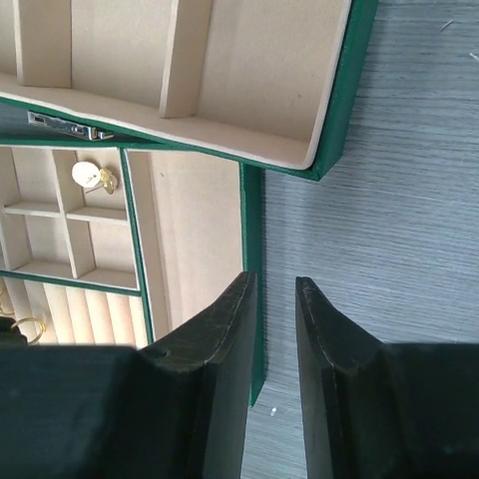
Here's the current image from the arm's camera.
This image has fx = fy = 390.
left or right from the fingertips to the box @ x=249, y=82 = left
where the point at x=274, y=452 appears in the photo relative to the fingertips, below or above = below
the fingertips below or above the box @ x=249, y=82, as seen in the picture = below
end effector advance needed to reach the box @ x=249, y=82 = 4 inches
